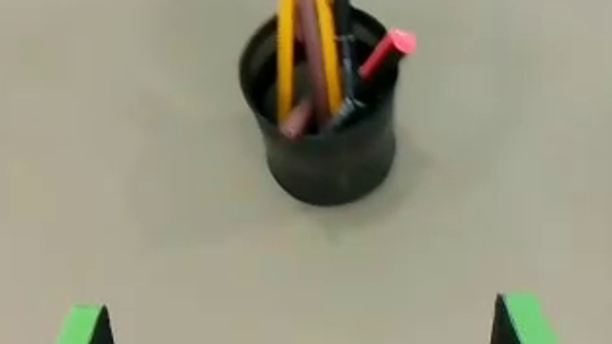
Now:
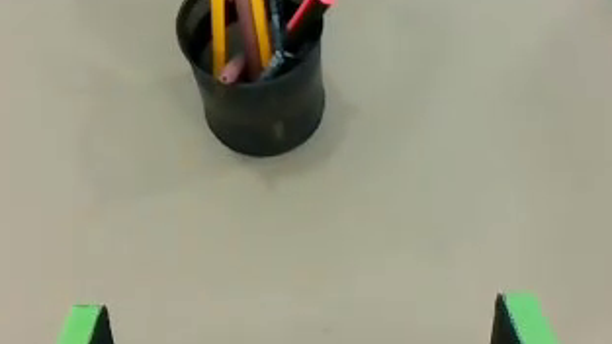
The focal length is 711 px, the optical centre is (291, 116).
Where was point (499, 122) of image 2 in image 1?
[580, 179]
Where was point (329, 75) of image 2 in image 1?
[402, 122]
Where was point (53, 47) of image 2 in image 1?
[110, 75]
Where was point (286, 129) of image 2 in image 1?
[352, 179]
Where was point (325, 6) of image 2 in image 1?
[402, 54]
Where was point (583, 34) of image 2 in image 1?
out of view
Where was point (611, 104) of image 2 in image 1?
out of view
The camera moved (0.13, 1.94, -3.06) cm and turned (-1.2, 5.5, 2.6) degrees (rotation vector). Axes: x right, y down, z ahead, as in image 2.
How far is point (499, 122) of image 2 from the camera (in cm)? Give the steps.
Same point in image 1: (580, 179)
Lens distortion: too large to triangulate
Depth ≈ 46.5 cm
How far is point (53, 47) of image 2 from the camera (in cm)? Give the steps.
Same point in image 1: (110, 75)
Lens distortion: too large to triangulate
Depth ≈ 51.1 cm
